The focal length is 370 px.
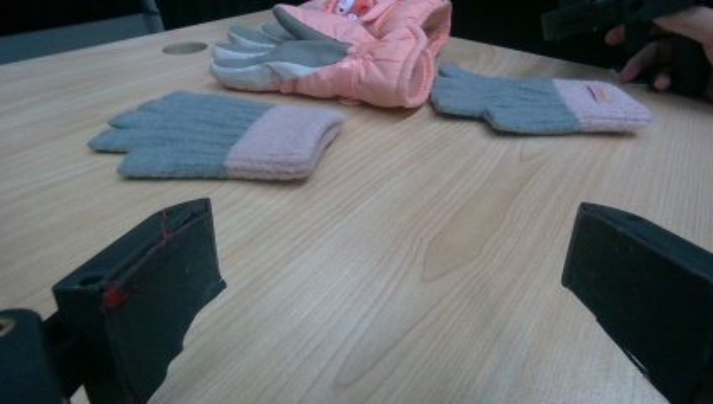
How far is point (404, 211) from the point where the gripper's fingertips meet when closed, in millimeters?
87

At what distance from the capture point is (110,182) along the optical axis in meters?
0.21

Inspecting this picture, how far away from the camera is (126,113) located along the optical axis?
26.0 centimetres

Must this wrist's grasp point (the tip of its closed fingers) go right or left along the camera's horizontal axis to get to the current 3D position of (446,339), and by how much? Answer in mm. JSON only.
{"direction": "right", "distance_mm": 25}

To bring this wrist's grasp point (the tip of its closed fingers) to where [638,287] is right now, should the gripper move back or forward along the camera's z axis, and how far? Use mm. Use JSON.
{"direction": "back", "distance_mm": 44}

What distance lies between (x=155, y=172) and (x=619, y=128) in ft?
1.04

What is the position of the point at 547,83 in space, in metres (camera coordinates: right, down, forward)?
(0.161, -0.101, 0.307)

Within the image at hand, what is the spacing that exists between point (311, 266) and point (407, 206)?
66mm

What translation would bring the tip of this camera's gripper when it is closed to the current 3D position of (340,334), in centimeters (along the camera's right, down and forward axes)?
(-1.6, 4.3, 2.7)

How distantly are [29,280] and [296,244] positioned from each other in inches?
4.56

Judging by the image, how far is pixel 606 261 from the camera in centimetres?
7.7

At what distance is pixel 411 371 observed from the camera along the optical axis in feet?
0.43

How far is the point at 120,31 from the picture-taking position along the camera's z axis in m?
1.38

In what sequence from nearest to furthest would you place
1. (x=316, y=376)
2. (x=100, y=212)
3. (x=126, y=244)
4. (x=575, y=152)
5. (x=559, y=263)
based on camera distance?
(x=126, y=244)
(x=316, y=376)
(x=559, y=263)
(x=100, y=212)
(x=575, y=152)

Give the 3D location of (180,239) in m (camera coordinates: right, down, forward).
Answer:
(-0.037, 0.008, 0.076)

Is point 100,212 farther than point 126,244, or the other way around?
point 100,212

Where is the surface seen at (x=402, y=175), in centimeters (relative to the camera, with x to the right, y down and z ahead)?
(2.8, -1.6, 22.5)

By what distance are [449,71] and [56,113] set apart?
1.073 ft

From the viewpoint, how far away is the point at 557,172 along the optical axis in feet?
0.76

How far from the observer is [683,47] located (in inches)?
12.61

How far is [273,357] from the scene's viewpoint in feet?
0.44

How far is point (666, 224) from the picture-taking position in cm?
19.3

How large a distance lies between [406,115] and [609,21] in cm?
19.0

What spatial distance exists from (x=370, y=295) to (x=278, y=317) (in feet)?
0.13

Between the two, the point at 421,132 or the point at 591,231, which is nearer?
the point at 591,231

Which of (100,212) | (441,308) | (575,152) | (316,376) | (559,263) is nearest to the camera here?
(316,376)

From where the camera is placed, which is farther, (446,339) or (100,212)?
(100,212)
